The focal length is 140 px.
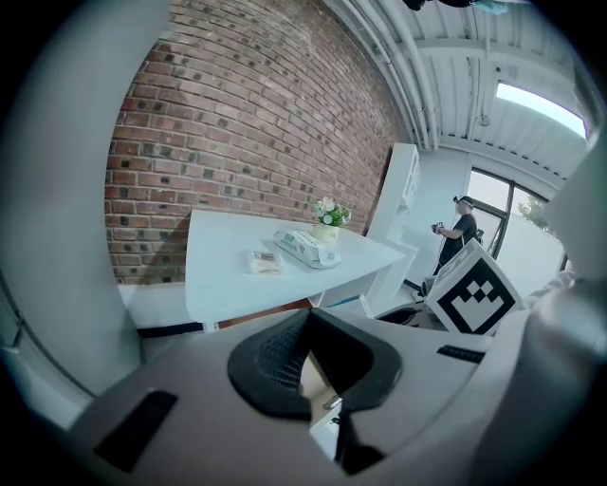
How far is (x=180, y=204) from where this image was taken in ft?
1.61

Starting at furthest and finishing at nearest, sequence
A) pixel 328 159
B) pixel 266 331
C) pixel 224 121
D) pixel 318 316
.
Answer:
pixel 328 159 > pixel 224 121 > pixel 318 316 > pixel 266 331

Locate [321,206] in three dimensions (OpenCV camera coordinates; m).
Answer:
(0.069, -0.144, 0.586)

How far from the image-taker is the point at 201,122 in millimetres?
407

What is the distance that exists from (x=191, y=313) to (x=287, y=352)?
137mm

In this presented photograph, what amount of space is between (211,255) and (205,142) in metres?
0.53

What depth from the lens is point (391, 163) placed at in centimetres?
142.5

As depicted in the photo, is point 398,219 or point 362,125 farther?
point 398,219

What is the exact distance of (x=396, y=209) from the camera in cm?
143.0

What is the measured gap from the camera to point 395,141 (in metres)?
1.49

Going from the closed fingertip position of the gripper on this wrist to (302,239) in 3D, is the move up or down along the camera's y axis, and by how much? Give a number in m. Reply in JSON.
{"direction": "up", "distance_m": 0.057}

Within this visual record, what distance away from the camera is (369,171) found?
52.29 inches

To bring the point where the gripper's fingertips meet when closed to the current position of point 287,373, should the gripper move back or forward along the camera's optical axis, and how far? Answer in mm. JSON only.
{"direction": "back", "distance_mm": 37}

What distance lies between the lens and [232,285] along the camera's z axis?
0.21m

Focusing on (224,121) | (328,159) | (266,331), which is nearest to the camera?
(266,331)

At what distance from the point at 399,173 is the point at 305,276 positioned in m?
1.74

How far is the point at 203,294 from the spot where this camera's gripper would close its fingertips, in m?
0.16

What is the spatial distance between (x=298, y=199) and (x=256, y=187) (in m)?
0.29

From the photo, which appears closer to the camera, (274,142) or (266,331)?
(266,331)

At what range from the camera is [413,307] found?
165 mm

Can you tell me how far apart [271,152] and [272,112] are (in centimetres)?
21.0

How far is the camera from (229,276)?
8.72 inches

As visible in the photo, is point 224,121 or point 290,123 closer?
point 224,121

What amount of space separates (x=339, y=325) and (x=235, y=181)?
72.5 cm

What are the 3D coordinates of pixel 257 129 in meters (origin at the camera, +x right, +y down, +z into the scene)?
(-0.231, -0.537, 0.569)

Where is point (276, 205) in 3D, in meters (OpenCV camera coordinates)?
(-0.170, -0.209, 0.818)

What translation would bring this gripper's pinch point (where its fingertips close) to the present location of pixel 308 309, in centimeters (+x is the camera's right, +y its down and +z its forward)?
(-0.5, 0.0, -0.6)
